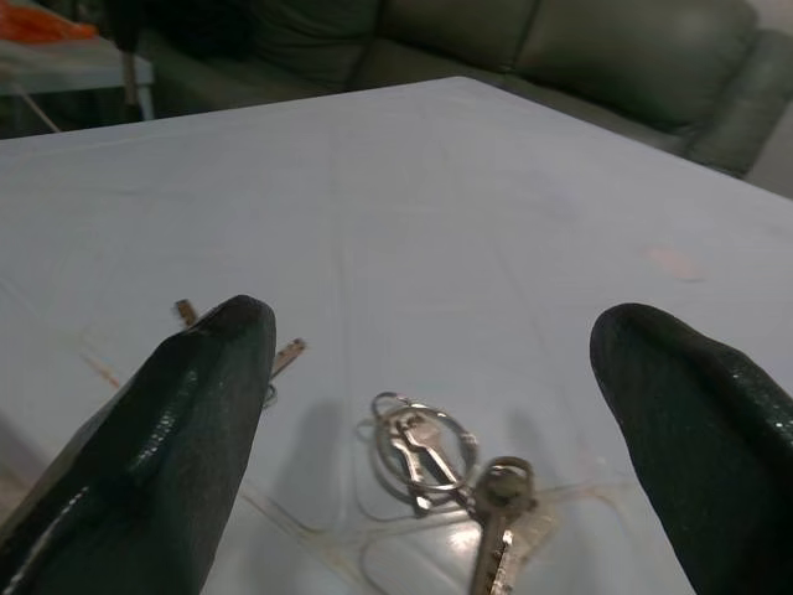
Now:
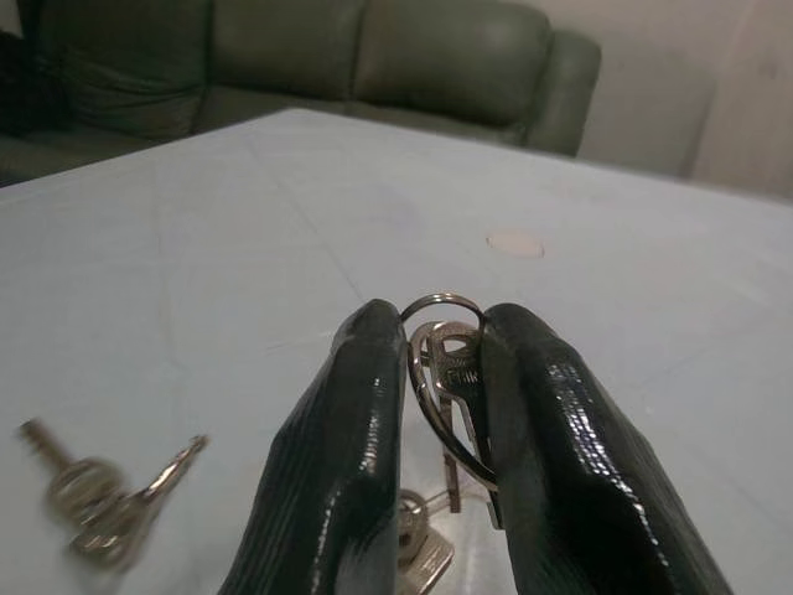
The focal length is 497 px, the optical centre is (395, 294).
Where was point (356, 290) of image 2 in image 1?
[506, 273]
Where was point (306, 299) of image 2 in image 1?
[459, 271]
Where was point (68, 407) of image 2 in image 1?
hidden
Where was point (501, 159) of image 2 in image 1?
[666, 166]
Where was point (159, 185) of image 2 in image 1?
[334, 132]
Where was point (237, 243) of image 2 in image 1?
[399, 202]
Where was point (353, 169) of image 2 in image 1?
[513, 149]
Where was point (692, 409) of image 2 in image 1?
out of view
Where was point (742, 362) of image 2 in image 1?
out of view
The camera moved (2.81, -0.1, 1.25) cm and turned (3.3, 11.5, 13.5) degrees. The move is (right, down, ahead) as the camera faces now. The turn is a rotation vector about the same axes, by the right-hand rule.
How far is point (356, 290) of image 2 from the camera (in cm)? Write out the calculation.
Match in image 1: (506, 273)
Lens distortion: small
Corrected for the turn = (506, 273) rotated by (-3.3, -11.5, -13.5) degrees = (401, 288)
Shift in x = 401 - 356 = 45 px
Pixels from centre = 401 - 395 = 6 px
Depth = (focal length * move right - pixels from centre * move ahead) / shift = (497 * 2.81 - 6 * 1.25) / 45 = (1396.57 - 7.5) / 45 = 1389.07 / 45 = 30.9 cm
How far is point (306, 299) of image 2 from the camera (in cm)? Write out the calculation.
Match in image 1: (459, 271)
Lens distortion: small
Corrected for the turn = (459, 271) rotated by (-3.3, -11.5, -13.5) degrees = (356, 297)
Shift in x = 356 - 306 = 50 px
Pixels from centre = 356 - 395 = -39 px
Depth = (focal length * move right - pixels from centre * move ahead) / shift = (497 * 2.81 - (-39) * 1.25) / 50 = (1396.57 - (-48.75)) / 50 = 1445.32 / 50 = 28.9 cm
